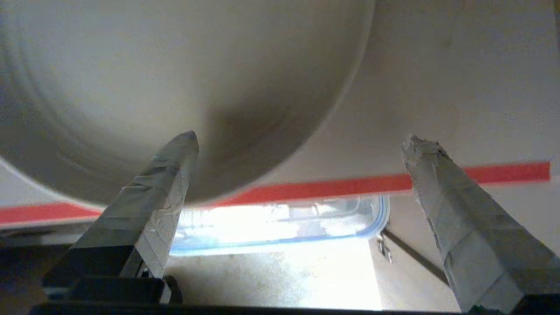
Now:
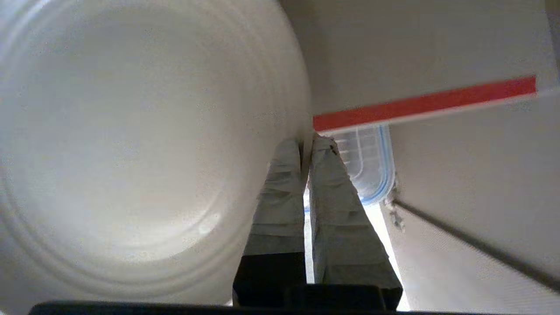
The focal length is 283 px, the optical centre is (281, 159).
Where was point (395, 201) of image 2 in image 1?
[384, 232]
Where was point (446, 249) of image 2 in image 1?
[434, 292]
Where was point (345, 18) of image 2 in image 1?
[368, 82]
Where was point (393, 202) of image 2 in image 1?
[382, 232]
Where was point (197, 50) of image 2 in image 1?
[214, 98]
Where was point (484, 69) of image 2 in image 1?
[500, 149]
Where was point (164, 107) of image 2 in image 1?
hidden
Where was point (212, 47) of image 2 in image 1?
[230, 98]
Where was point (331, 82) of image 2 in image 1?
[349, 146]
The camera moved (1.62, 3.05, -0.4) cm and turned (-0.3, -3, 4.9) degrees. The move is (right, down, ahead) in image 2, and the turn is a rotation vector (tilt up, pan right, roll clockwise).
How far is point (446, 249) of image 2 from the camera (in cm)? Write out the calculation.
Match in image 1: (434, 292)
Lens distortion: small
With the camera's turn undone = (434, 292) rotated by (0.3, 3, -4.9) degrees = (465, 280)
Shift in y = 280 - 249 = 31 px
Pixels from centre = 280 - 159 = 121 px
Depth = (focal length * move down - pixels from centre * move ahead) / shift = (283 * 3.05 - 121 * (-0.4)) / 31 = (863.15 - (-48.4)) / 31 = 911.55 / 31 = 29.4 cm
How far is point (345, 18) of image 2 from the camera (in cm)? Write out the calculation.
Match in image 1: (368, 82)
Lens distortion: small
With the camera's turn undone = (368, 82) rotated by (0.3, 3, -4.9) degrees = (377, 71)
Shift in y = 71 - 18 = 53 px
Pixels from centre = 71 - 159 = -88 px
Depth = (focal length * move down - pixels from centre * move ahead) / shift = (283 * 3.05 - (-88) * (-0.4)) / 53 = (863.15 - 35.2) / 53 = 827.95 / 53 = 15.6 cm
